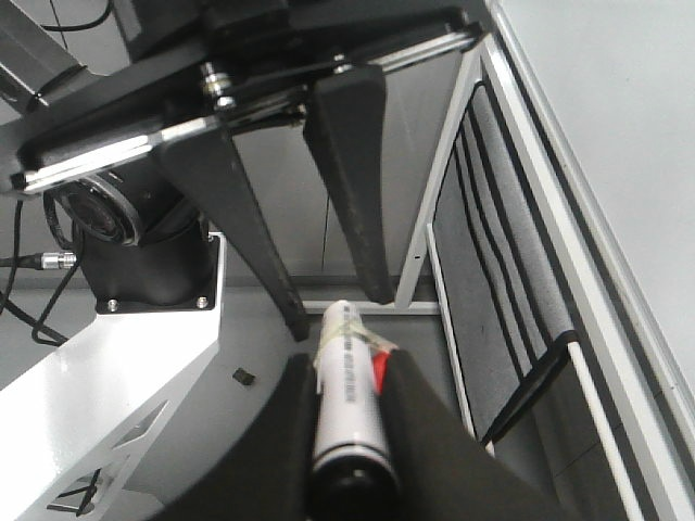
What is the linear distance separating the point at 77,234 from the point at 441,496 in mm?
376

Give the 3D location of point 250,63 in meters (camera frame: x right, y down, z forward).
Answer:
(-0.028, -0.051, 0.148)

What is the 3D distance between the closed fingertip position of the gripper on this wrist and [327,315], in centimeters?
2.8

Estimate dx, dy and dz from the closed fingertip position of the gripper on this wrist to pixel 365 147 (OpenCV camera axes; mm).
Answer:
(3, -62, 39)

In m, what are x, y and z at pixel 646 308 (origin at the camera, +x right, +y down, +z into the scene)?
(0.207, 0.042, 0.377)

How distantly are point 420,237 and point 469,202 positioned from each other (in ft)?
1.021

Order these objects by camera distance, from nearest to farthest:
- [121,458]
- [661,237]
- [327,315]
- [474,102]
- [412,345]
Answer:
[327,315] < [661,237] < [121,458] < [474,102] < [412,345]

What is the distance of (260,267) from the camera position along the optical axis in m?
0.158

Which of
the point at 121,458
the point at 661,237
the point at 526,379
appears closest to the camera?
the point at 661,237

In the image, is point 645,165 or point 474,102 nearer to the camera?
point 645,165

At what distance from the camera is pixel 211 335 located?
43.1 centimetres

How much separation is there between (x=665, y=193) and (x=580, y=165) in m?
0.114

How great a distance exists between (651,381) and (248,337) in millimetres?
1018

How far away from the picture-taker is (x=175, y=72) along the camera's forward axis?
0.142 m

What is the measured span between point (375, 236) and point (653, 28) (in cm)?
33.6

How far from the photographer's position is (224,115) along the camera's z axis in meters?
0.147

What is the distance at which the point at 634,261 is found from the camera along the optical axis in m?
0.392

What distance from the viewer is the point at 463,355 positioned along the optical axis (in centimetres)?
76.8

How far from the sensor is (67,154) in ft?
0.495

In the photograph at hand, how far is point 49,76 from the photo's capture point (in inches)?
12.46

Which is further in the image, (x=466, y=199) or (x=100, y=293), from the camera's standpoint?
(x=466, y=199)

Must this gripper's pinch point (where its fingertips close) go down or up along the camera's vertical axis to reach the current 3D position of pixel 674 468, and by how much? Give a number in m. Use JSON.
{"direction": "down", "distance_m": 0.112}

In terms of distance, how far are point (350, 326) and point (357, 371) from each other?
2.4cm

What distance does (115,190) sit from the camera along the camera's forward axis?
32.3 centimetres

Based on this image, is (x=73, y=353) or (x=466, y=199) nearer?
(x=73, y=353)

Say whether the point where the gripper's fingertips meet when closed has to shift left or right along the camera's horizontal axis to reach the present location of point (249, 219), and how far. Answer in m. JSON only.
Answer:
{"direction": "left", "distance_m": 0.030}

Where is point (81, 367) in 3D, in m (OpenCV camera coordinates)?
(-0.214, 0.094, 0.426)
